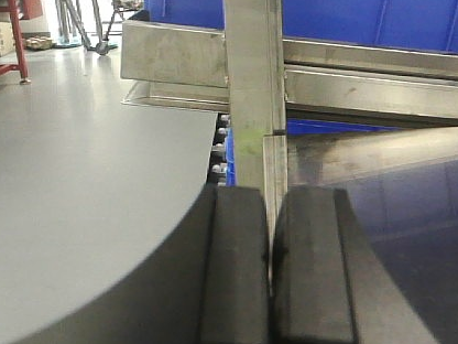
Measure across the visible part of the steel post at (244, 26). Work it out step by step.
Physical size ≈ 5.9 cm
Endpoints: (225, 28), (281, 25)
Apparent size = √((281 - 225)² + (28 - 25)²) = 56 px
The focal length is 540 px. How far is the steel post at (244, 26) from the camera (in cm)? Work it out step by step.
Depth = focal length × physical size / apparent size = 540 × 5.9 / 56 = 56.9 cm
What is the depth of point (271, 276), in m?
0.088
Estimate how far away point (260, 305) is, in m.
0.078
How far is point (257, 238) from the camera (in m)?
0.095
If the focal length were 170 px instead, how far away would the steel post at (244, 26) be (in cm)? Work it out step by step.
Depth = focal length × physical size / apparent size = 170 × 5.9 / 56 = 17.9 cm
